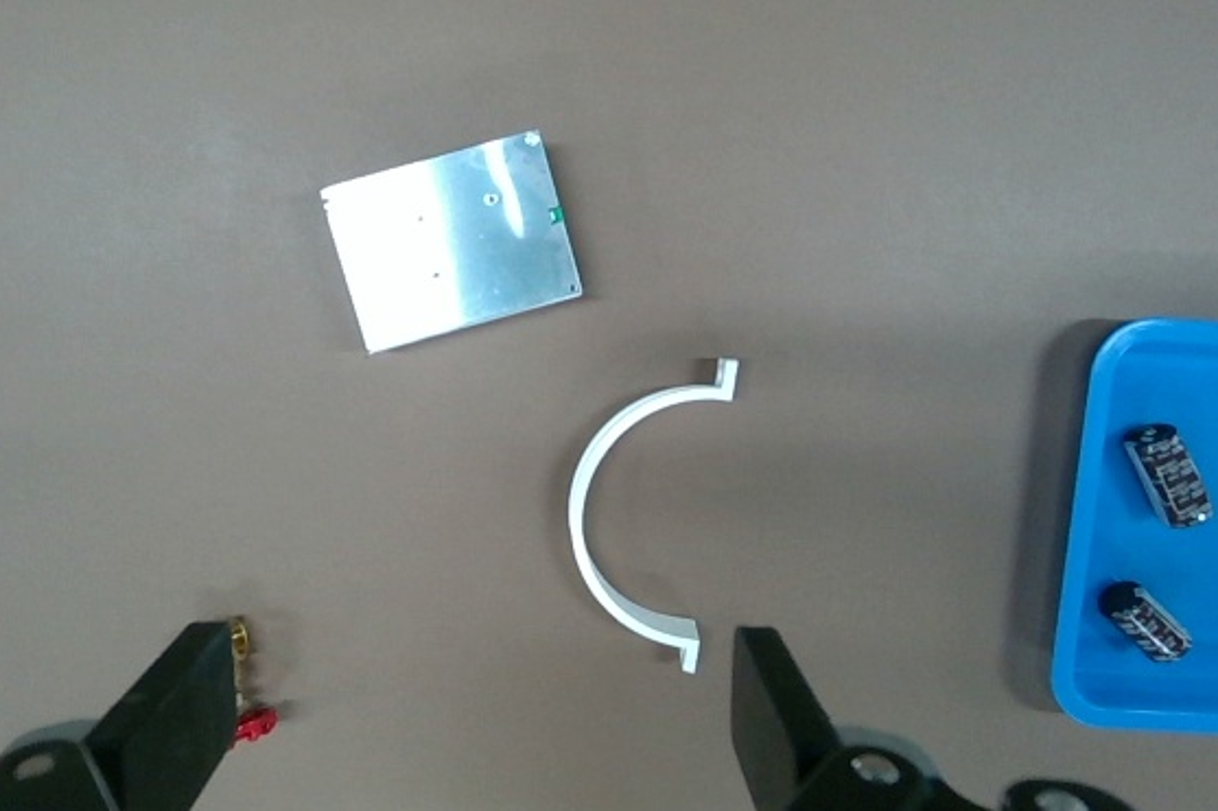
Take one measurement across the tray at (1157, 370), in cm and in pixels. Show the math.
Physical size ~ 26.1 cm
Edge pixels: (1140, 322), (1140, 726)
Size in pixels = 726 - 322 = 404 px
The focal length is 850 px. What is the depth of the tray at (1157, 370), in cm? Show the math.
Distance = focal length * physical size / size in pixels = 850 * 26.1 / 404 = 54.9 cm
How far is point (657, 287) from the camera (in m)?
0.534
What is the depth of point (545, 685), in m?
0.557
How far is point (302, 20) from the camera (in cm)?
51.1
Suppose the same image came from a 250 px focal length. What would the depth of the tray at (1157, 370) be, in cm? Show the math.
Distance = focal length * physical size / size in pixels = 250 * 26.1 / 404 = 16.2 cm
